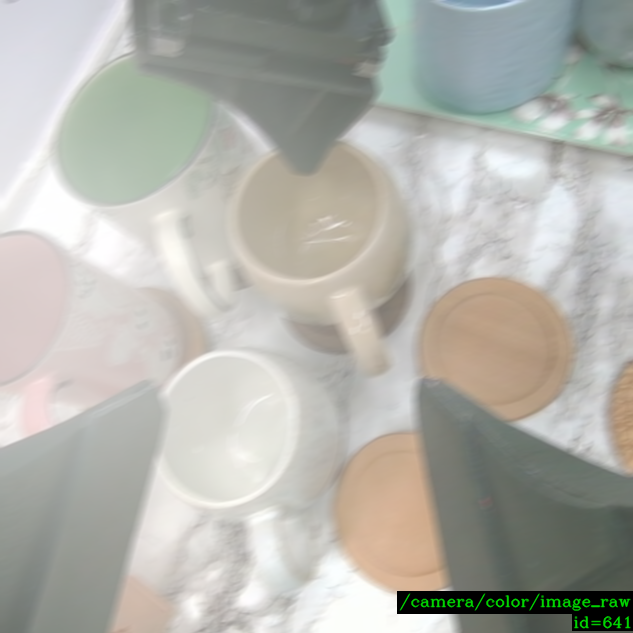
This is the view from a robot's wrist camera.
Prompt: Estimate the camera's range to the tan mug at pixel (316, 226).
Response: Roughly 318 millimetres

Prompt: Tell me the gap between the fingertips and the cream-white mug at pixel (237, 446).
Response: Roughly 194 millimetres

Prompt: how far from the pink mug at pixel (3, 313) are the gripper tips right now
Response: Roughly 232 millimetres

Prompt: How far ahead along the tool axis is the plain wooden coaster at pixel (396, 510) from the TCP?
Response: Roughly 31 millimetres

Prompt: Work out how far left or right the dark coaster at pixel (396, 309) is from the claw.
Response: Right by 62 millimetres

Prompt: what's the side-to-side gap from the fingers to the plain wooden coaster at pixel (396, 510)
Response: Right by 57 millimetres

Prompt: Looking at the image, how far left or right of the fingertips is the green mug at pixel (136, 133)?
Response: Left by 107 millimetres

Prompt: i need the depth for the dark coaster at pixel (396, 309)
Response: Roughly 337 millimetres

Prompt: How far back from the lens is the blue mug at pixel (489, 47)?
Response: Roughly 304 millimetres

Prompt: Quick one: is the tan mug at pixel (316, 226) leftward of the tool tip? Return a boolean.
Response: False

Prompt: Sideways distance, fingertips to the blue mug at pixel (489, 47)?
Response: Right by 113 millimetres

